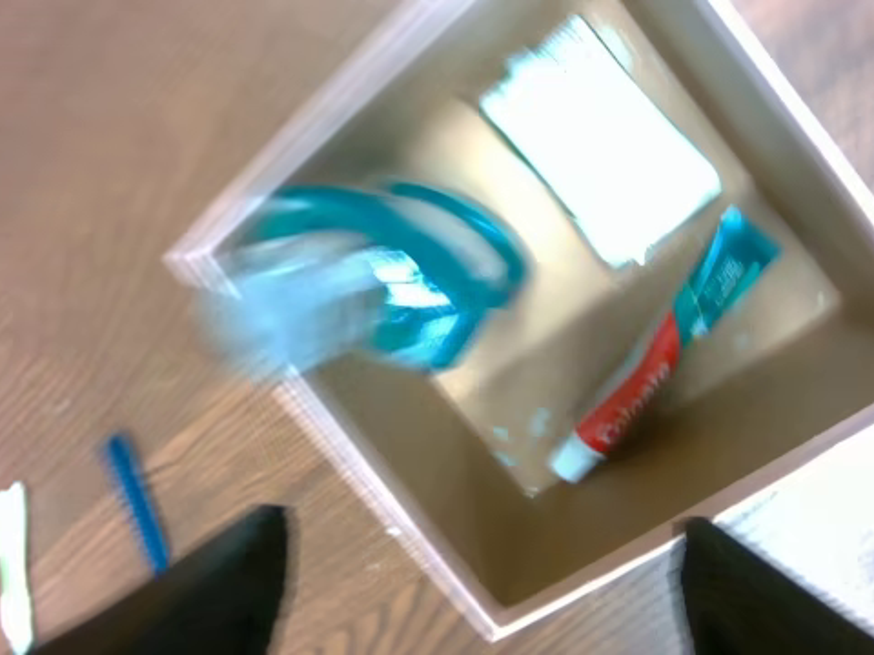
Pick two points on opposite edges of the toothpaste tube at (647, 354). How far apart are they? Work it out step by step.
Actual span ≈ 15.1 cm
Opposite edges: (551, 467), (756, 228)
Apparent span = √((756 - 551)² + (467 - 228)²) = 315 px
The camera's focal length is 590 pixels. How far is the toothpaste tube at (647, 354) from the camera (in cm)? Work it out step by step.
Distance = focal length × actual span / apparent span = 590 × 15.1 / 315 = 28.3 cm
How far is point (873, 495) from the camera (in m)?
0.29
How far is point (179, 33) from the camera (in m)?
0.31
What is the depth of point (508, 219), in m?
0.29
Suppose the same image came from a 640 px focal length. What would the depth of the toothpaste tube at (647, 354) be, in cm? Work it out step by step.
Distance = focal length × actual span / apparent span = 640 × 15.1 / 315 = 30.7 cm
